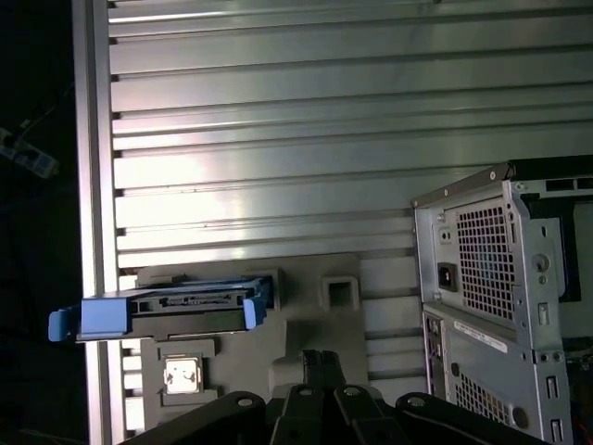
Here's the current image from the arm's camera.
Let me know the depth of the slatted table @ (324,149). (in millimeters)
371 mm

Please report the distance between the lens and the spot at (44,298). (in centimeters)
116.4 cm

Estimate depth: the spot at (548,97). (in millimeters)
375 mm

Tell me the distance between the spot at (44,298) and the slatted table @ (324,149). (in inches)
47.0 in

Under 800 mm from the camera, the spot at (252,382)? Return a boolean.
true

